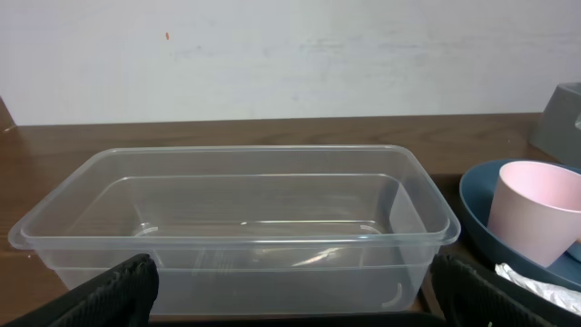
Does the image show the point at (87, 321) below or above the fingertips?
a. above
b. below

b

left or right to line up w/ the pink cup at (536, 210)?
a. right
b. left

a

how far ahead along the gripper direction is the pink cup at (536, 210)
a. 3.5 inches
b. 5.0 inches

b

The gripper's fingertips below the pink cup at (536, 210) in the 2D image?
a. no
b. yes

b

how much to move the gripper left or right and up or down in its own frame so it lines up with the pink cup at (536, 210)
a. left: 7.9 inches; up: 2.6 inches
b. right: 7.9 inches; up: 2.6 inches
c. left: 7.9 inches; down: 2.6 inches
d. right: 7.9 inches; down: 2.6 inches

d

